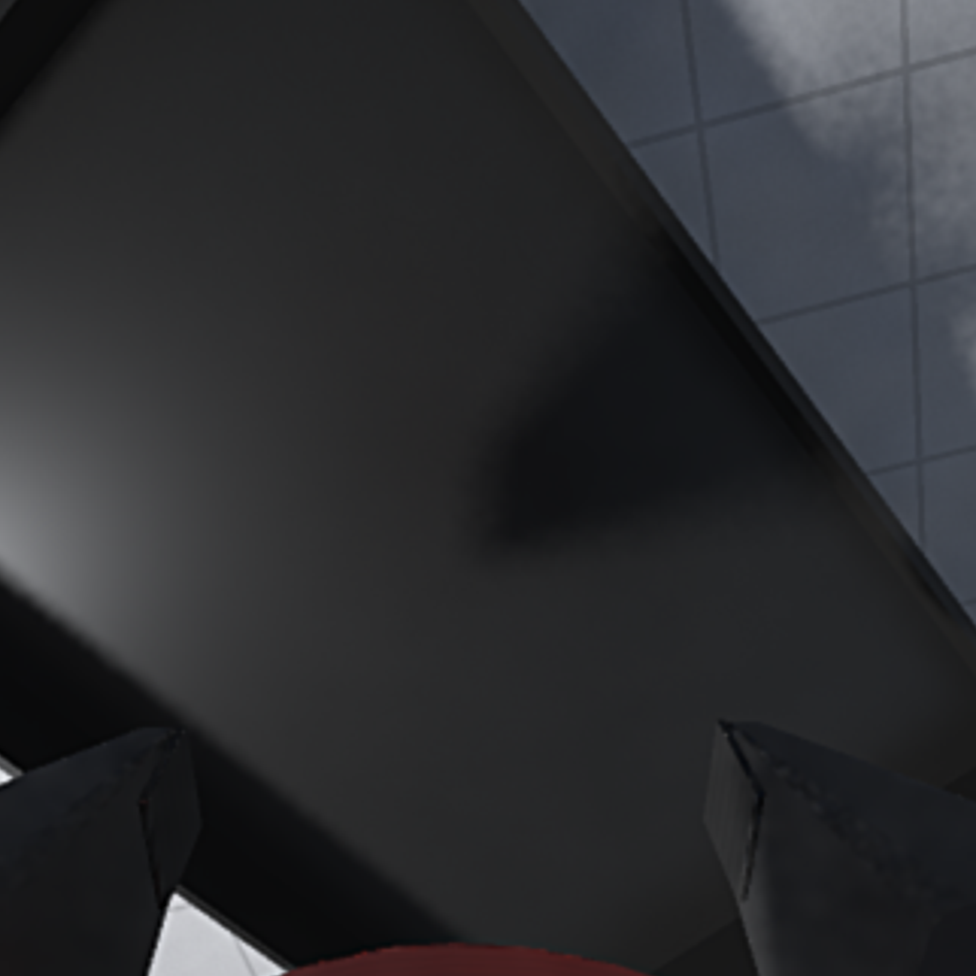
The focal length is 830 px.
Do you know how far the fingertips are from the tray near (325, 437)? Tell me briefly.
It's 6.2 centimetres.
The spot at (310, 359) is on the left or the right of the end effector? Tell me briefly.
Hmm, left.
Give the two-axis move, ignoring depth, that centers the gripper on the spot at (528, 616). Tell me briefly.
Go 1.4 centimetres to the right and 0.3 centimetres up.
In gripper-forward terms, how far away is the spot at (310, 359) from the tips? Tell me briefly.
The spot at (310, 359): 4.3 centimetres.
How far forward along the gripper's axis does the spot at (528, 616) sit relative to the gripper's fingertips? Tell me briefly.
It's 4.4 centimetres.
